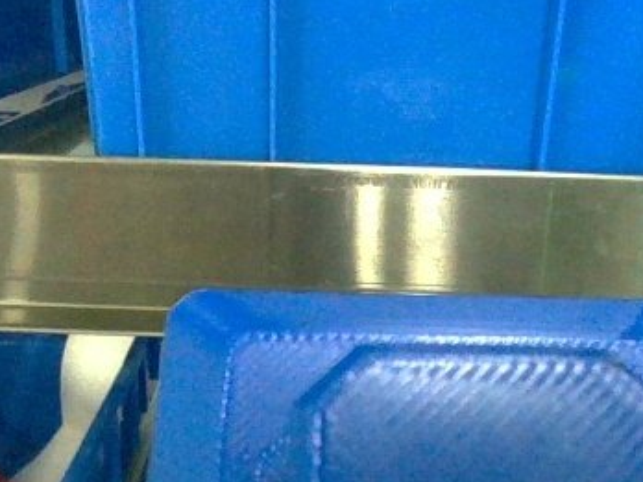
- Depth of the spot at (366,108) from the viewer? Answer in a sentence.
- I'd say 366mm.
- I need to know which is nearer the camera, the spot at (472,168) or the spot at (300,416). Answer in a sentence.
- I'd say the spot at (300,416).
- What's the camera depth reading for the spot at (161,50)? Answer in a sentence.
- The camera is 355mm from the spot at (161,50).
- What distance separates the spot at (351,63) from the camera? Answer in a sentence.
- The spot at (351,63) sits about 358mm away.
- Now find how far the spot at (244,207) is from the spot at (351,63). Answer in a sentence.
- That's roughly 85mm.
- What is the Euclidean distance between the spot at (145,23) and the spot at (161,50)? Tell me briefly.
- Best guess: 14mm.
- What's the depth to the spot at (244,207)? Tell me briefly.
- 357mm.
- Along the viewing direction, how far away is the spot at (145,23)? Tell me briefly.
- 350mm, roughly.
